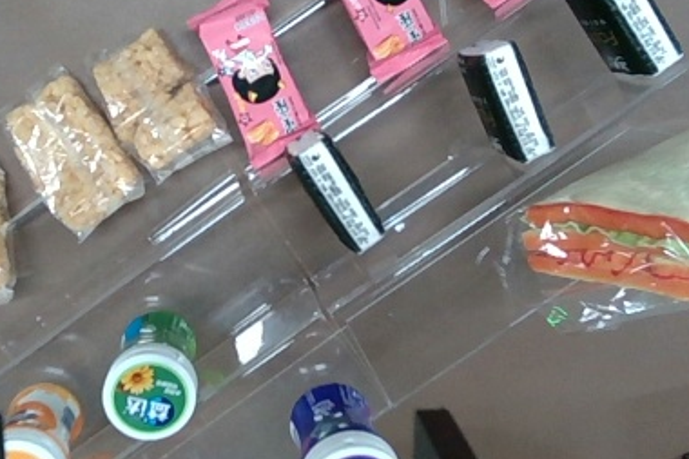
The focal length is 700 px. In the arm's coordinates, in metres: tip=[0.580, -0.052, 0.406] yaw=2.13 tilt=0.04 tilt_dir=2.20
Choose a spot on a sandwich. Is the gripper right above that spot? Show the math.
Sandwich: pixel (664, 222)
Where the gripper would land: (231, 180)
Gap right in the picture ≈ 0.212 m
Gap up in the picture ≈ 0.003 m
Picture right, in the arm's axes = (cos(yaw), sin(yaw)) = (cos(2.13), sin(2.13)) = (-0.531, 0.848)
Picture up, in the arm's axes = (-sin(yaw), cos(yaw)) = (-0.848, -0.531)
Move = gap right × picture right + gap up × picture up = 0.212 × (-0.531, 0.848) + 0.003 × (-0.848, -0.531) = (-0.115, 0.178) m
New position = tip + move = (0.580, -0.052) + (-0.115, 0.178) = (0.465, 0.126) m
Distance to move = √((-0.115)² + 0.178²) = 0.212 m
Lined up (within 0.02 m)? 0.212 ≥ 0.02, so no
